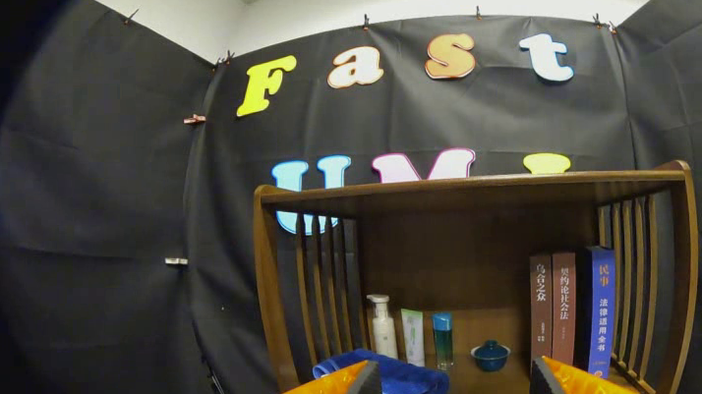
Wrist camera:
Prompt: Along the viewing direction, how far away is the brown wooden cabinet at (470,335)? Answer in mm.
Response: roughly 601 millimeters

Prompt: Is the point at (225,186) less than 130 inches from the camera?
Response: yes

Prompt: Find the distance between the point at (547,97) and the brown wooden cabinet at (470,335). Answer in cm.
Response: roughly 99.2 centimeters

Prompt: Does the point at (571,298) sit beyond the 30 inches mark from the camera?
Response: no

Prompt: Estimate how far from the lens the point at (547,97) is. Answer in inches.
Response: roughly 38.8 inches

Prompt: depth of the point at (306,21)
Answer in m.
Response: roughly 1.490 meters

